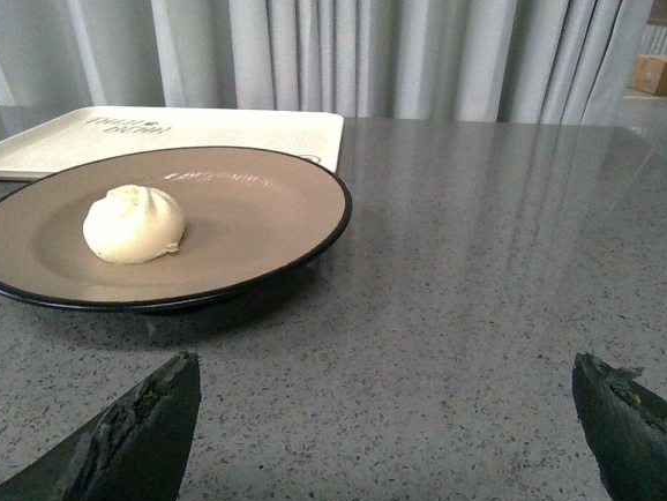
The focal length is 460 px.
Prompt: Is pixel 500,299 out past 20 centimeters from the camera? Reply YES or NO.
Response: YES

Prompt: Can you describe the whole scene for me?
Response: A cream-white pleated bun sits on a taupe plate with a black rim, on a speckled grey surface. An off-white tray lies behind the plate, and pale curtains hang in the background. Two dark gripper fingers show at the lower corners, and part of a brown box is visible at the upper right.

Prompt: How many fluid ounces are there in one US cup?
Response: There are 8 US fluid ounces in one US cup.

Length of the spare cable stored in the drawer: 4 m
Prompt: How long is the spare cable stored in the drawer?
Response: 4 m

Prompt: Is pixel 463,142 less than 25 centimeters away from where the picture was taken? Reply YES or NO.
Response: NO

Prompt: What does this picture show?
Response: It shows a pale pleated bun on a black-rimmed plate, with an off-white tray behind it and dark gripper fingers in the foreground.

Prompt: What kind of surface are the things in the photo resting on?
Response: They are resting on a grey, speckled tabletop.

